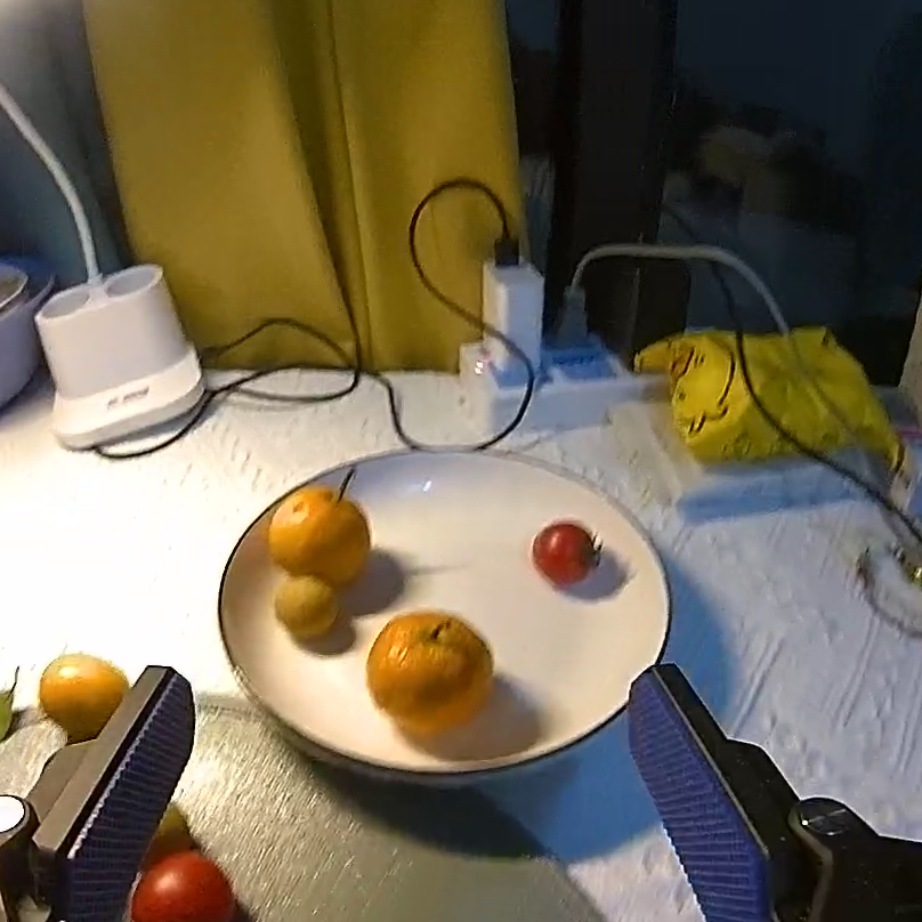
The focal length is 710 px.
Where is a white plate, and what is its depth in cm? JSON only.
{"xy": [453, 523], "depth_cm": 33.2}
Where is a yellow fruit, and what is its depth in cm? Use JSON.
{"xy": [79, 687], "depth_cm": 22.5}
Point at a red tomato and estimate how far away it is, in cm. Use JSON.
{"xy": [180, 908], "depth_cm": 16.7}
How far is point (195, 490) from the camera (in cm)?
37.2
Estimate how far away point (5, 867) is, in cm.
6.1
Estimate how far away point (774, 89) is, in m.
0.401
